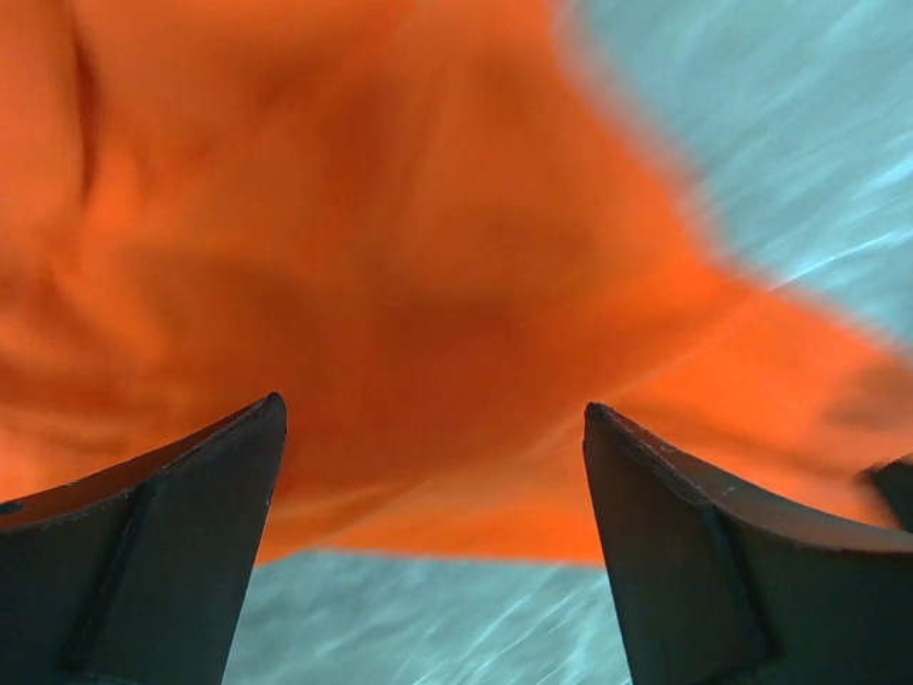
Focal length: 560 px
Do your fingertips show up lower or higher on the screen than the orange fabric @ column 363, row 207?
lower
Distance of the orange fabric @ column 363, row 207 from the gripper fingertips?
0.066 m
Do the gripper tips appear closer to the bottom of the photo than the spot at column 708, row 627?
no
